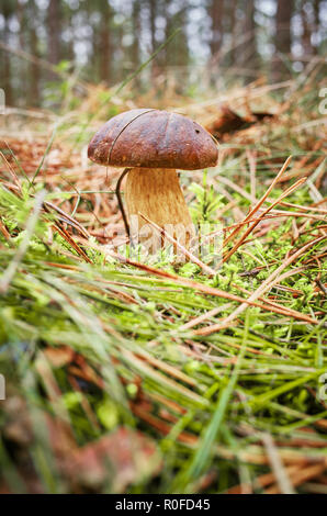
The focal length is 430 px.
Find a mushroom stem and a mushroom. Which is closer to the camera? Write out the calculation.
Mushroom stem: pixel (158, 202), depth ≈ 28.0 cm
Mushroom: pixel (154, 164), depth ≈ 23.8 cm
Compare the depths: 23.8 < 28.0
Closer: mushroom
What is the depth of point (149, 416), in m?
0.148
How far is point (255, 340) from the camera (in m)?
0.185
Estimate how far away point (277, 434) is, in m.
0.150
